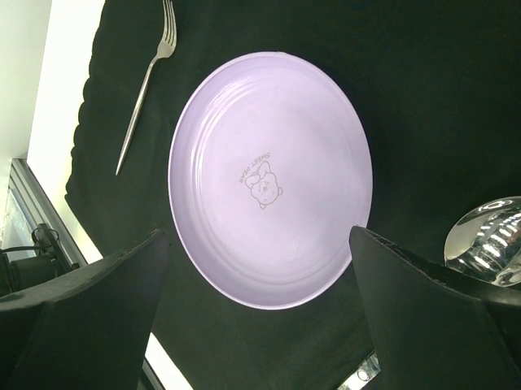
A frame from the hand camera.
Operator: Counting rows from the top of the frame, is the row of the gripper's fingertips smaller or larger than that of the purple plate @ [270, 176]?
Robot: The row number is larger for the gripper's fingertips.
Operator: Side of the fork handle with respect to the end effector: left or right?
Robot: Left, judging by the image.
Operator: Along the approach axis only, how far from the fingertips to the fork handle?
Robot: The fork handle is 24.0 cm ahead.
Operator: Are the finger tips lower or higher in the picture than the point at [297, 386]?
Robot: The finger tips are higher in the picture.
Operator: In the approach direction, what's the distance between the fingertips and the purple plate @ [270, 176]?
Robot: The purple plate: 10.0 cm.
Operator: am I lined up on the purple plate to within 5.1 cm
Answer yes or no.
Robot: No
